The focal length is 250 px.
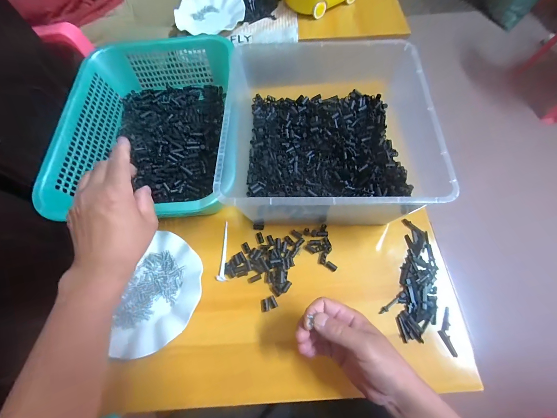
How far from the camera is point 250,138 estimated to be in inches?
18.73

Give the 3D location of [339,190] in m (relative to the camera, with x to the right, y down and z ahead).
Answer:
(0.104, -0.032, 0.428)

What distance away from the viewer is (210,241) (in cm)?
43.3

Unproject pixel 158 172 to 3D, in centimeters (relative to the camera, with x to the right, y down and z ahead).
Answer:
(-22.1, -6.7, 46.5)

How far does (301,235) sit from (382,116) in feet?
0.890

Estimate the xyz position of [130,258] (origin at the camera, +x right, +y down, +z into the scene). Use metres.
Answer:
(-0.160, 0.053, 0.272)

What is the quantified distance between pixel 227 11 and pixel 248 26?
9.8cm

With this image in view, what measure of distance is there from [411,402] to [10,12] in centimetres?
101.7

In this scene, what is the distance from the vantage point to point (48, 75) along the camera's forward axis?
0.641 m

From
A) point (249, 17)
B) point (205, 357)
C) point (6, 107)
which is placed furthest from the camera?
point (249, 17)

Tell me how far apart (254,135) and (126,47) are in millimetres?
328

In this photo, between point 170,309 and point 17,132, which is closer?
point 170,309

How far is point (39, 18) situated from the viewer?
0.728 m

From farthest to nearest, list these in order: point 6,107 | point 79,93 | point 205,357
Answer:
point 6,107
point 79,93
point 205,357

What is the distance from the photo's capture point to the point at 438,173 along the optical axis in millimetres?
331

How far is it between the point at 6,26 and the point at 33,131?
22.1 centimetres

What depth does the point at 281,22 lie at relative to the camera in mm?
666

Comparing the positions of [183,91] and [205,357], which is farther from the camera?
[183,91]

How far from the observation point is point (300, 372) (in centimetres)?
35.5

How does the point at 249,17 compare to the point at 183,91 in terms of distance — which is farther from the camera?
the point at 249,17

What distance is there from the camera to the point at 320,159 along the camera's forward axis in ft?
1.537

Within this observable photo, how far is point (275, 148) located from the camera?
0.476m

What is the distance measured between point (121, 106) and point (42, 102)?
24.7cm
